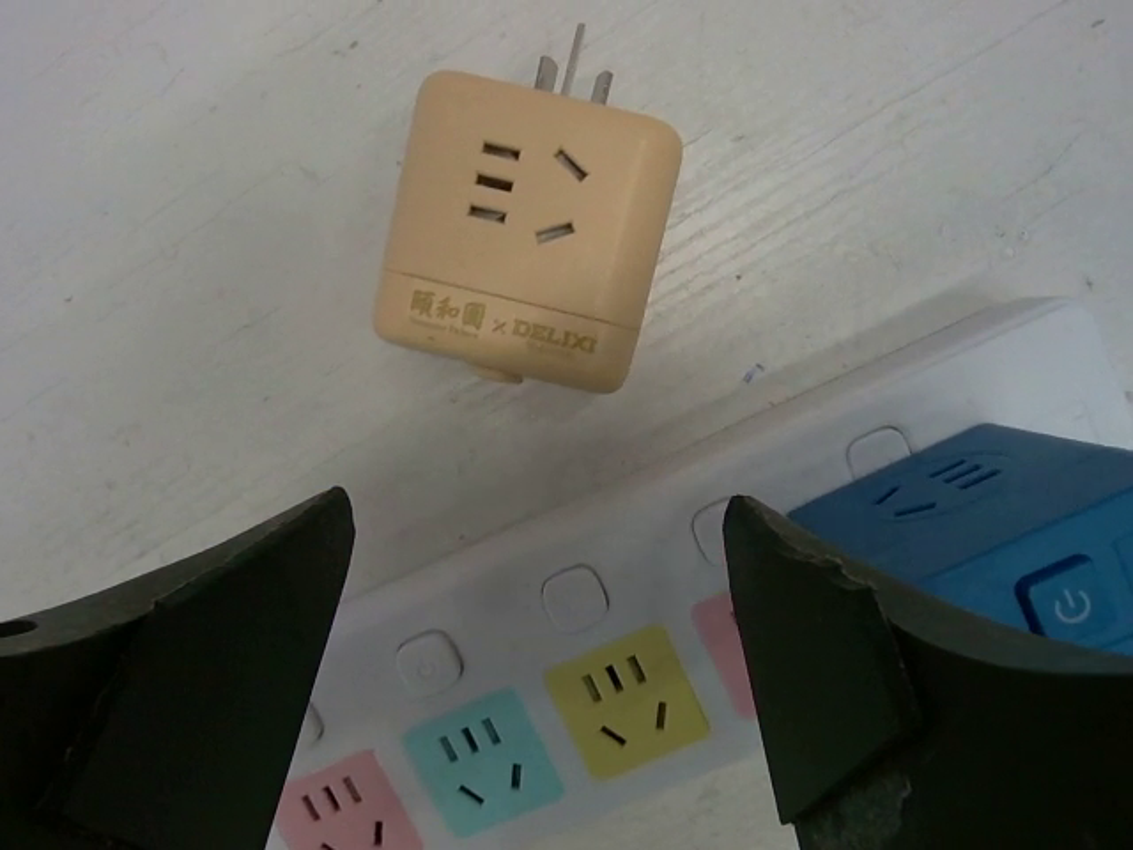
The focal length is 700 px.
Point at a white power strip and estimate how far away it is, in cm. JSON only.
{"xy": [1020, 363], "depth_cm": 16.5}
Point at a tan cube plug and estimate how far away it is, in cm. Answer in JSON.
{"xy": [533, 190], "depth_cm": 13.8}
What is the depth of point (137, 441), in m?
0.21
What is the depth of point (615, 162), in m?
0.14
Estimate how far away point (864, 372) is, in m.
0.18
